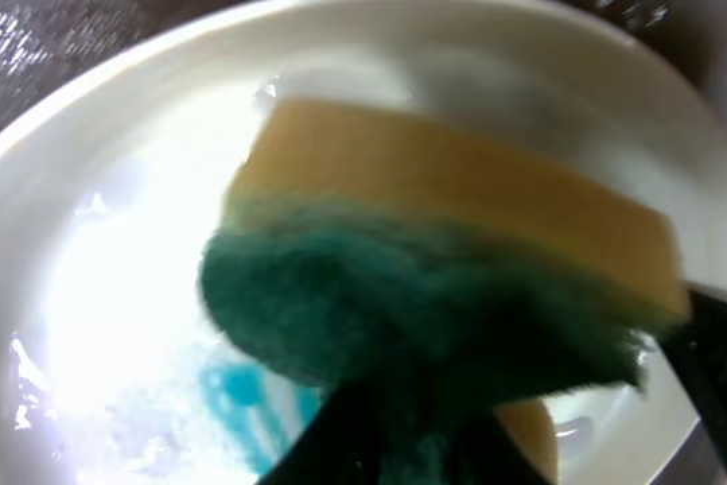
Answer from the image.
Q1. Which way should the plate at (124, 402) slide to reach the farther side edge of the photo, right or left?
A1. Right

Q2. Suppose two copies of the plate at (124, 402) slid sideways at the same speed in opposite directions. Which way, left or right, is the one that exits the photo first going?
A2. Left

